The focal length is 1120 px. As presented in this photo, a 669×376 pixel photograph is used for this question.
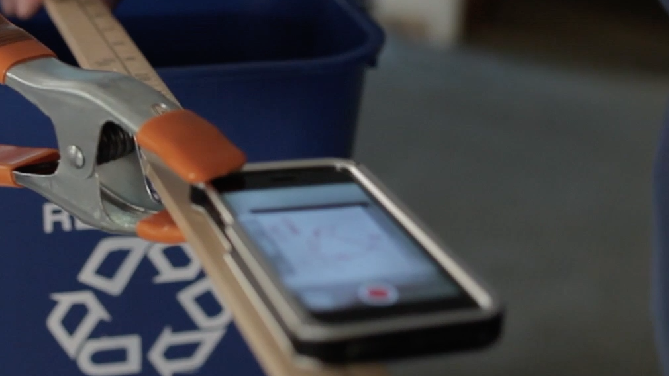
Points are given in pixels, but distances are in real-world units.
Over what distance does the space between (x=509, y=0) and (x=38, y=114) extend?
8.93 feet

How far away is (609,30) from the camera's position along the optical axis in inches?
119

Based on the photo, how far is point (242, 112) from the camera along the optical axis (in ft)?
1.92

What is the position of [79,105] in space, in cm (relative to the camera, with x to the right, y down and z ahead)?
(-10, -3, 45)

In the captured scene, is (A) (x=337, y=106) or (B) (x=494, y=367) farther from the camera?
(B) (x=494, y=367)

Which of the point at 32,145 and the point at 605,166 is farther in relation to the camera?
the point at 605,166

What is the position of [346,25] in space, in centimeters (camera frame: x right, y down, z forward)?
(1, -10, 69)

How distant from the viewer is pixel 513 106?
7.99ft

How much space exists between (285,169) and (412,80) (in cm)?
216

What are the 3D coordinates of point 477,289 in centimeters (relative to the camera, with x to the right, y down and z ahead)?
(4, 3, 34)

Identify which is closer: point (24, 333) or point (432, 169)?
point (24, 333)

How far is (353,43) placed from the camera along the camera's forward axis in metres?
0.69

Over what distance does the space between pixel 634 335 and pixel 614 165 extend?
568 mm

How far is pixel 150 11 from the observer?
0.78 m

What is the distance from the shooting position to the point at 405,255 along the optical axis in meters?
0.37

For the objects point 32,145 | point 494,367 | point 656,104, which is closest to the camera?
point 32,145

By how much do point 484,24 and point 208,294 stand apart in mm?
2405

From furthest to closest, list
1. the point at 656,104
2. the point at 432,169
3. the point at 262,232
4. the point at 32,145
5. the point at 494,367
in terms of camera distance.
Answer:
1. the point at 656,104
2. the point at 432,169
3. the point at 494,367
4. the point at 32,145
5. the point at 262,232

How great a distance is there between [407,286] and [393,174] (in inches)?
67.8

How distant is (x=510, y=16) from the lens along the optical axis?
9.97ft

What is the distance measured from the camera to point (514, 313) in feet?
5.60

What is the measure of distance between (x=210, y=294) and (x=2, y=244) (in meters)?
0.12

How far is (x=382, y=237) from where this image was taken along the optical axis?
15.0 inches
